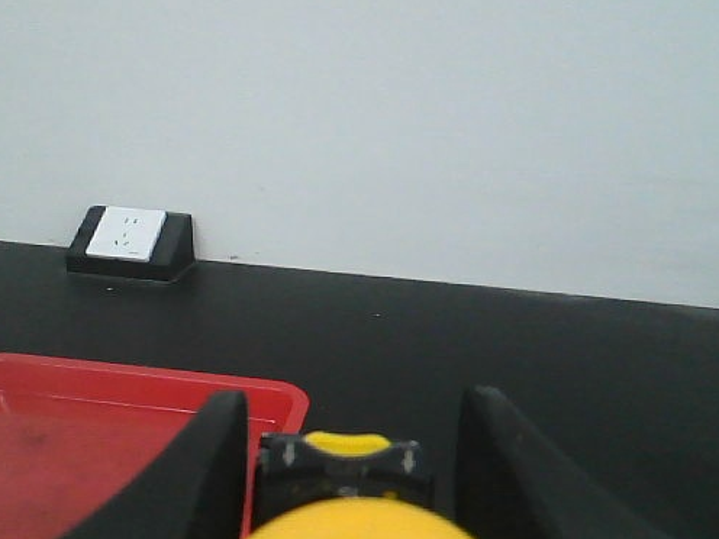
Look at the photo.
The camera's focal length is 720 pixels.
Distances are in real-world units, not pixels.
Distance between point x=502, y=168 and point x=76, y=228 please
61 cm

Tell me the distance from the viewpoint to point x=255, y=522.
8 cm

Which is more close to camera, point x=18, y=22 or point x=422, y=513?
Point x=422, y=513

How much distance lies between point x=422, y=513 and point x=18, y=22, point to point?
103 cm

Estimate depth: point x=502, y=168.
92 cm

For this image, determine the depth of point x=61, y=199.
103 cm

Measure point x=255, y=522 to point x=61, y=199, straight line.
105 cm

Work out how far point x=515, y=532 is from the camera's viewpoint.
9 cm

